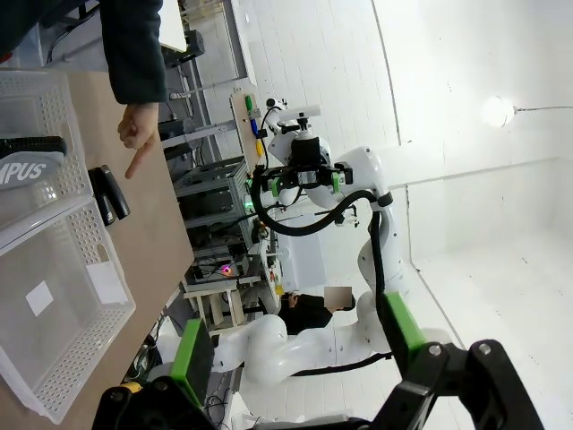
Q1. What distance is the point at (184, 310) from the camera at in metres? Format: JSON
A1. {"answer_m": 2.70}

Q2. Given the point at (523, 234) and the point at (526, 369), return the one farther from the camera. Format: JSON
A2. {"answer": "point at (523, 234)"}

Q3. i need the depth for the point at (381, 101)
Answer in metres. Format: JSON
A3. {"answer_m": 3.50}

Q4. Quick check: how far is the point at (526, 369) from the point at (184, 310) in metres? Format: JSON
A4. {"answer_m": 3.13}

Q5. Quick one: the point at (218, 34) nearer the lens than the point at (390, 381)? Format: JSON
A5. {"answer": false}

